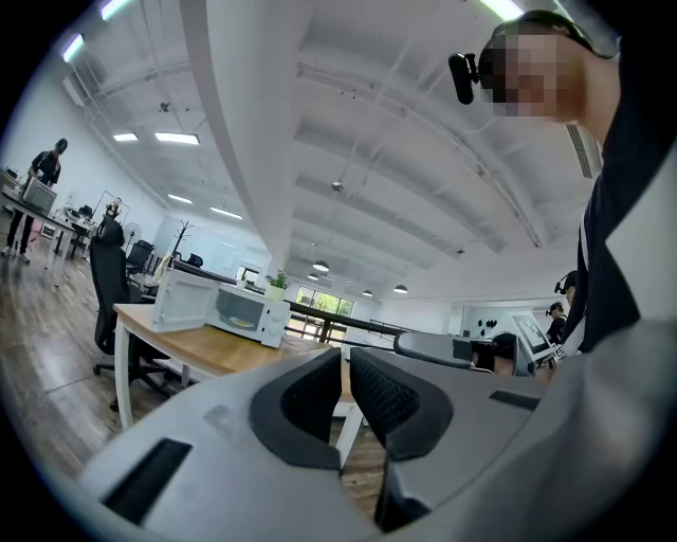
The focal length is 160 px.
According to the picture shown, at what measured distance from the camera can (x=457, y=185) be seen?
2422mm

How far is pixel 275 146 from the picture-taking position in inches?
73.56

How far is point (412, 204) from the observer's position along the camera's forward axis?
3400 millimetres

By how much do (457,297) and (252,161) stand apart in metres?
6.222

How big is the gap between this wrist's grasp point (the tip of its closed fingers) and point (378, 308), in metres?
6.249

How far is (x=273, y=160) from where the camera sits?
6.706 ft

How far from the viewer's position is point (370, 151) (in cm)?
240.7

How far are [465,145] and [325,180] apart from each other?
2.810 metres

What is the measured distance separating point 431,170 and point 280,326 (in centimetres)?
325.4

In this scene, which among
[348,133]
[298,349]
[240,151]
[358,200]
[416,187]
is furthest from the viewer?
[358,200]

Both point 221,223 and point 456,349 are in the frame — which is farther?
point 221,223

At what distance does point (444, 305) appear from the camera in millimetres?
5055

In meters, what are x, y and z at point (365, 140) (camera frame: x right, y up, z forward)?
(0.406, 2.167, 2.202)

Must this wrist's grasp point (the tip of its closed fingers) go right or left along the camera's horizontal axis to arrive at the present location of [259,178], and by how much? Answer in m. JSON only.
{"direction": "left", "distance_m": 1.160}

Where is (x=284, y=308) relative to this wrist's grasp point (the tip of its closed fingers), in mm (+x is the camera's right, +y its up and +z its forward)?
(-312, -148, 710)

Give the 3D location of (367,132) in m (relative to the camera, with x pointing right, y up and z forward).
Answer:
(0.423, 2.193, 2.055)

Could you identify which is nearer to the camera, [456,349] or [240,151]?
[456,349]

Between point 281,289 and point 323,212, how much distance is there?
397.9cm

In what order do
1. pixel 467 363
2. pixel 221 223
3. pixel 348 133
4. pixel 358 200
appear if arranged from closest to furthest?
1. pixel 467 363
2. pixel 348 133
3. pixel 358 200
4. pixel 221 223

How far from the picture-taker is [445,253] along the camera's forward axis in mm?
4474

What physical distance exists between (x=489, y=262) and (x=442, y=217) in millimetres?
2534

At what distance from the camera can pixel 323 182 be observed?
360.3 cm

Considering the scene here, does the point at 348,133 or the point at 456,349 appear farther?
the point at 348,133

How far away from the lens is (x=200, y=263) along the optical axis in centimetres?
227.7

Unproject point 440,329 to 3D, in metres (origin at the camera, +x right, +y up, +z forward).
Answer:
(3.419, -2.016, 4.805)

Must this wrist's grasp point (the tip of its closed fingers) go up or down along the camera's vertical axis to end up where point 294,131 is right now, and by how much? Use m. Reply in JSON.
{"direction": "up", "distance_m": 2.348}

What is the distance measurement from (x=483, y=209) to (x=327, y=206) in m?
3.791
